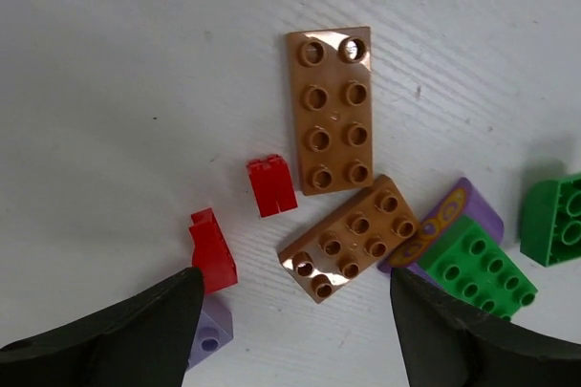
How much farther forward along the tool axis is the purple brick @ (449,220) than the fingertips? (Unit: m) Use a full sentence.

Only counting the approach direction, the purple brick @ (449,220) is forward of the fingertip plane by 0.034 m.

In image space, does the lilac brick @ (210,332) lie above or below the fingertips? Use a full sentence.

In the shot, the lilac brick @ (210,332) is below the fingertips.

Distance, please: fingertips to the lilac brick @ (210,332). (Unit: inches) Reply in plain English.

Straight-line range from the fingertips to the lilac brick @ (210,332): 1.9 in.

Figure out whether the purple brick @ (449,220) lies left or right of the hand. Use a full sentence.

To reach the purple brick @ (449,220), the hand has to go right.

